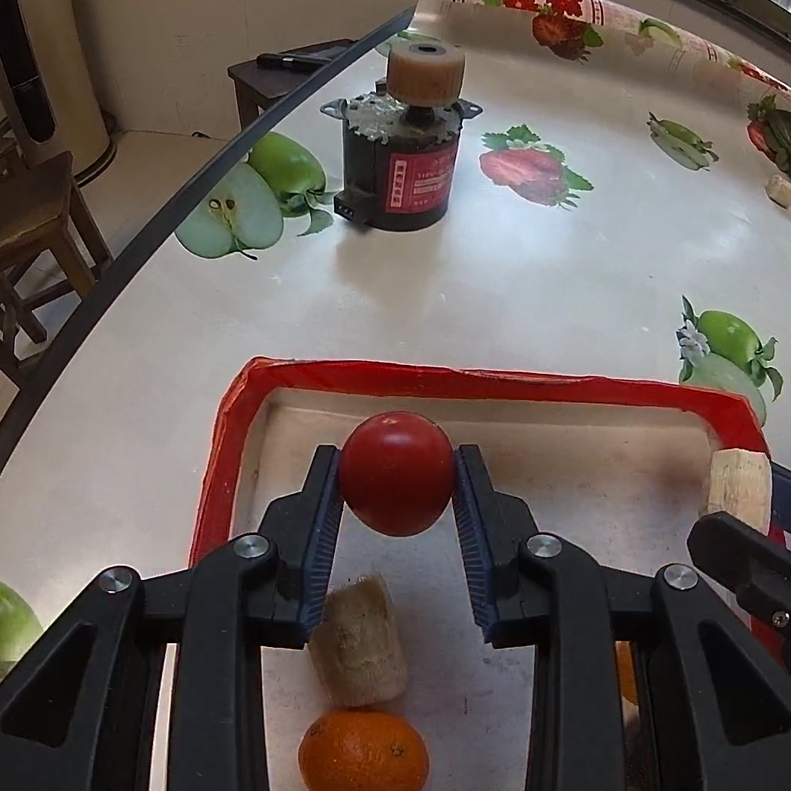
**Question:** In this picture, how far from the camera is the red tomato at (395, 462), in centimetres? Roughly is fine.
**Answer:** Close to 10 centimetres.

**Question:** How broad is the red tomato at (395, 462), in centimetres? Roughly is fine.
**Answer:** 3 centimetres or so.

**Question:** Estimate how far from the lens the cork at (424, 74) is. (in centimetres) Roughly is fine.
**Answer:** Estimated at 17 centimetres.

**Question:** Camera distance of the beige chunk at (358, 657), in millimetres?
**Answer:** 100 millimetres, roughly.

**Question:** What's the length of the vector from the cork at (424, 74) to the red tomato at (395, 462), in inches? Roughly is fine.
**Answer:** I get 6 inches.

